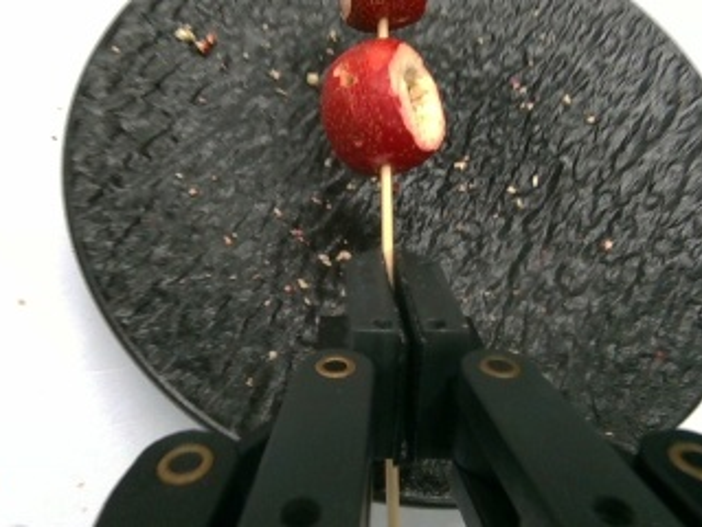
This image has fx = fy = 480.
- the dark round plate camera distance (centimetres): 15.3
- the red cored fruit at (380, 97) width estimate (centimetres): 2.4
